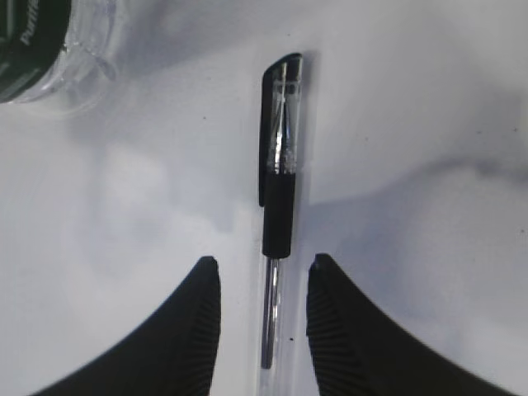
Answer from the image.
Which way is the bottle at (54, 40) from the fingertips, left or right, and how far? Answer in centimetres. left 5.5 cm
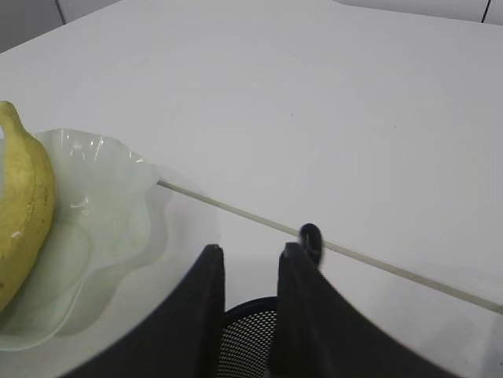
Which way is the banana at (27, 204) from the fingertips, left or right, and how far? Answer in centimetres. left 17.6 cm
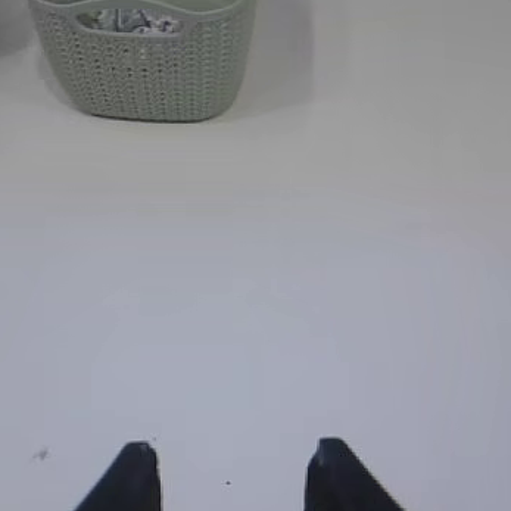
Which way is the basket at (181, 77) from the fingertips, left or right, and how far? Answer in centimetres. left 2.4 cm
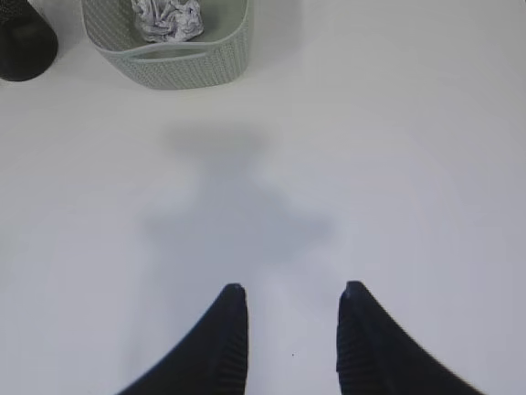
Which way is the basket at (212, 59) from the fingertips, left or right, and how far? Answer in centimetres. left 6.5 cm
